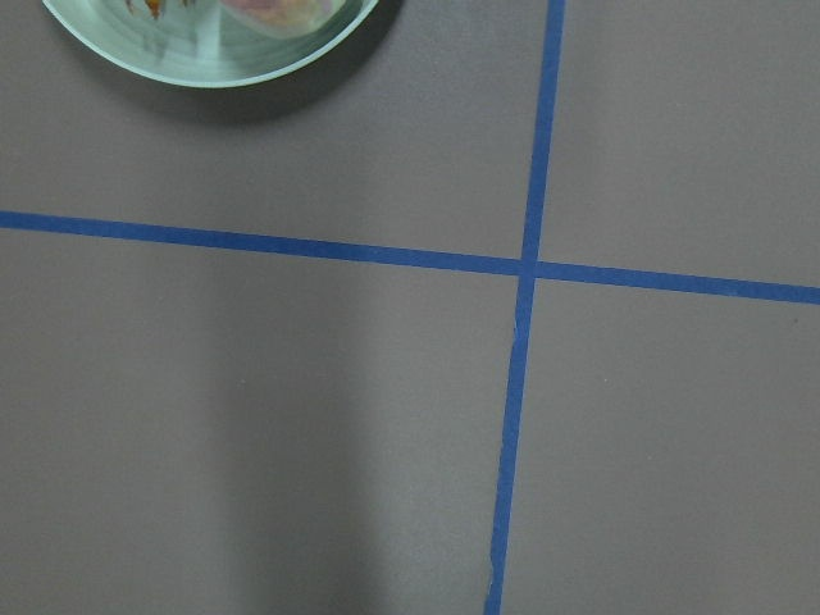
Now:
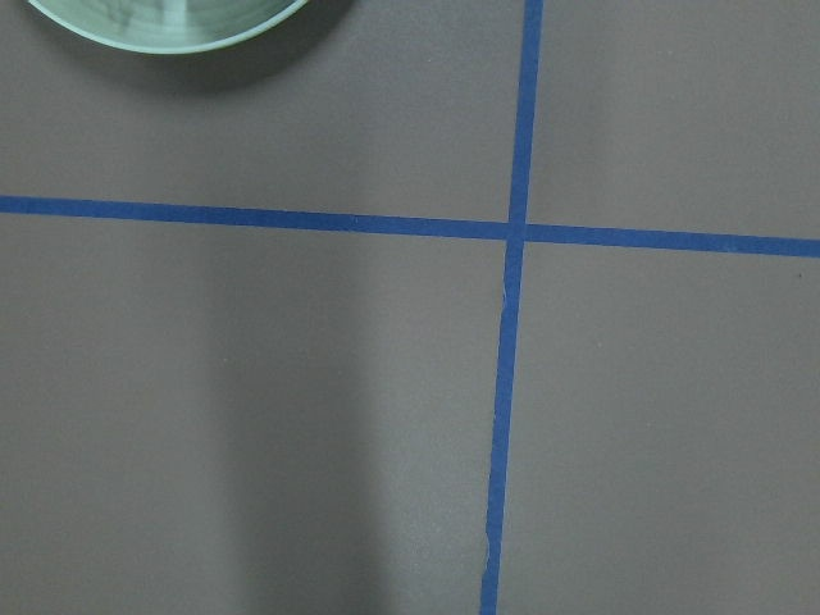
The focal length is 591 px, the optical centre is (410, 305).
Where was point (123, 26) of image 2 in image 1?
[158, 57]
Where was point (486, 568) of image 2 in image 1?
[488, 595]
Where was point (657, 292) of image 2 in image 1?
[661, 331]
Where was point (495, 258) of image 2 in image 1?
[507, 292]
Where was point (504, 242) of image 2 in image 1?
[516, 278]
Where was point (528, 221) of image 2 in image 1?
[540, 259]
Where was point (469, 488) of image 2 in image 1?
[474, 516]
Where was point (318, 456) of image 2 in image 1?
[327, 480]
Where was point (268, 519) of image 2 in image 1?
[275, 541]
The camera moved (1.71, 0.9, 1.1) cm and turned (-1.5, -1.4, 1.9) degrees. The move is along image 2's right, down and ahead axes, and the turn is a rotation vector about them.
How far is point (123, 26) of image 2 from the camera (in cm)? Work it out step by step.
Same point in image 1: (158, 57)
Lens distortion: small
Corrected for the turn = (158, 57) rotated by (1.5, 1.4, -1.9) degrees = (164, 50)
Disparity in x = 164 - 123 = 41 px
Pixels from centre = 164 - 410 = -246 px
Depth = (focal length * move right - pixels from centre * move ahead) / disparity = (591 * 1.71 - (-246) * 1.1) / 41 = (1010.61 - (-270.6)) / 41 = 1281.21 / 41 = 31.2 cm
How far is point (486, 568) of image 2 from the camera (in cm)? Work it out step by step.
Same point in image 1: (488, 595)
Lens distortion: small
Corrected for the turn = (488, 595) rotated by (1.5, 1.4, -1.9) degrees = (511, 574)
Disparity in x = 511 - 486 = 25 px
Pixels from centre = 511 - 410 = 101 px
Depth = (focal length * move right - pixels from centre * move ahead) / disparity = (591 * 1.71 - 101 * 1.1) / 25 = (1010.61 - 111.1) / 25 = 899.51 / 25 = 36.0 cm
